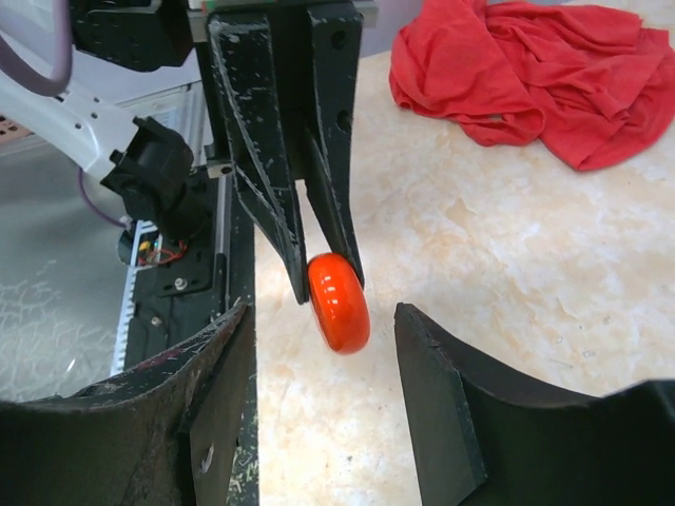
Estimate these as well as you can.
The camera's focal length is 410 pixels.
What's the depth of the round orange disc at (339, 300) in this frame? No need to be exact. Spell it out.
one hundred seventy-seven millimetres
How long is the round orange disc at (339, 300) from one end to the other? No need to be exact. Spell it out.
forty-six millimetres
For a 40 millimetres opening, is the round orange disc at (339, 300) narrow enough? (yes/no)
yes
